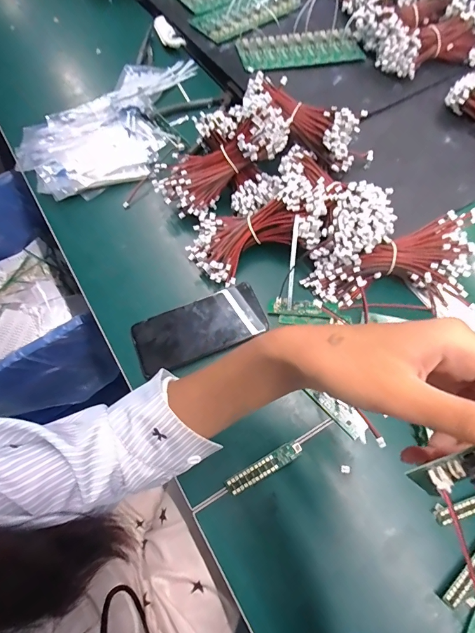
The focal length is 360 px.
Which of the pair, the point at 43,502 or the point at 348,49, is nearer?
the point at 43,502

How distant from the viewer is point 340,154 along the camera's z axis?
18.28 inches

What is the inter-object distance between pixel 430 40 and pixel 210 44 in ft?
1.130

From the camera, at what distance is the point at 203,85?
590mm

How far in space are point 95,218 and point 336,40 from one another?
1.581 ft

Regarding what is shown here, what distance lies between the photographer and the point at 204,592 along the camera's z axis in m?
0.403

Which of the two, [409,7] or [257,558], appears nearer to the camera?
[257,558]

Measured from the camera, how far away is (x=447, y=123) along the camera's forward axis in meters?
0.538

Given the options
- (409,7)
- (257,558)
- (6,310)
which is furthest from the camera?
(6,310)

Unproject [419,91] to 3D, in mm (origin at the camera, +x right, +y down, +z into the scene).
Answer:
(276, -343, 559)

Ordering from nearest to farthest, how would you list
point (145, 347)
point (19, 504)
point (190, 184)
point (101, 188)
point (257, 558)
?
point (19, 504) < point (257, 558) < point (145, 347) < point (190, 184) < point (101, 188)

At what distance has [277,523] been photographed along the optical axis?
0.356m

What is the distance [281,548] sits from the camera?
34.8 centimetres

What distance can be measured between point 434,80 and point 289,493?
629 mm

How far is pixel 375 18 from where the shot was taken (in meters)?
0.550

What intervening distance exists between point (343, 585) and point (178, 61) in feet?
2.535

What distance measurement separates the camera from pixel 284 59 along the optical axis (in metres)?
0.574

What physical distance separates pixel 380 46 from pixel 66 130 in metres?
0.495

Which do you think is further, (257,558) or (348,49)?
(348,49)

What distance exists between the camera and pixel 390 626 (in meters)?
0.302

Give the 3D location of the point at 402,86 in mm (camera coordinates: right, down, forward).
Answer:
(253, -352, 562)

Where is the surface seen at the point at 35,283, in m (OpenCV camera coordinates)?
(-0.454, -0.074, 0.791)

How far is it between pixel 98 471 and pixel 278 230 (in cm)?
31.7
